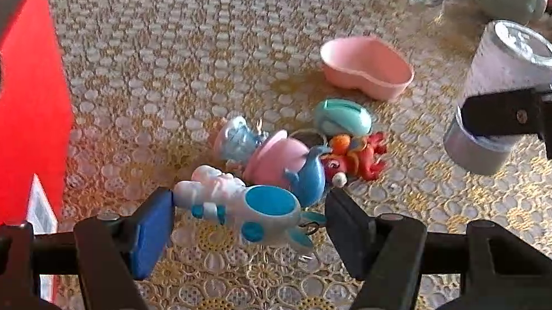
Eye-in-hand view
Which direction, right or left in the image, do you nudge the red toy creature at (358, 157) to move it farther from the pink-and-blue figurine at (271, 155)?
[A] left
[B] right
[B]
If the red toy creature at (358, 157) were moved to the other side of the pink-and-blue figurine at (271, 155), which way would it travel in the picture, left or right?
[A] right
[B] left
[B]
